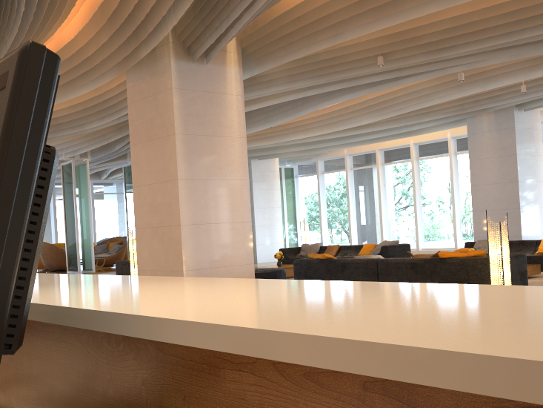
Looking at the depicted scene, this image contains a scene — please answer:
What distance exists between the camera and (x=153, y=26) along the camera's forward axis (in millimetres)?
7873

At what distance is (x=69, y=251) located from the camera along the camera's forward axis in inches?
747

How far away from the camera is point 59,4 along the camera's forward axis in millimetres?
8044

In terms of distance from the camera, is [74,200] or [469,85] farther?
[74,200]

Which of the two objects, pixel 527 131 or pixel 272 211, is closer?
pixel 527 131

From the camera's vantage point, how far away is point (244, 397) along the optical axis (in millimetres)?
543

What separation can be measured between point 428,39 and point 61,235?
64.5 ft

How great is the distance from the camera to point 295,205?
24.2 m

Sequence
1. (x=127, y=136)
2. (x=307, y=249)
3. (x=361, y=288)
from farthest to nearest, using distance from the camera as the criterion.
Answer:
(x=307, y=249), (x=127, y=136), (x=361, y=288)

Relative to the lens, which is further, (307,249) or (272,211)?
(272,211)

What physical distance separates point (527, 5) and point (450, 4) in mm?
1571

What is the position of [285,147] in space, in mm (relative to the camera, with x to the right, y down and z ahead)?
(439, -1732, 20453)

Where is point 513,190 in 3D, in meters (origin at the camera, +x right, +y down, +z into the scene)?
(5.60, -0.32, 15.12)

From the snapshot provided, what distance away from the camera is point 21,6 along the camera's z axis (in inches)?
271

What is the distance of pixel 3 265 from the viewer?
50 cm

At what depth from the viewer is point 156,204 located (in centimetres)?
942

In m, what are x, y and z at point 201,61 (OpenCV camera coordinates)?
(-0.99, -2.01, 9.39)

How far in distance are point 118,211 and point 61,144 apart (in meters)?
9.60

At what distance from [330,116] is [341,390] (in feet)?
51.9

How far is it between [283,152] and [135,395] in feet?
65.8

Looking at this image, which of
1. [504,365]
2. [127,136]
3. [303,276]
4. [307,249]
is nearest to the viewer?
[504,365]

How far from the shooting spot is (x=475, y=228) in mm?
15871

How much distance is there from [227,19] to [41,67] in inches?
294
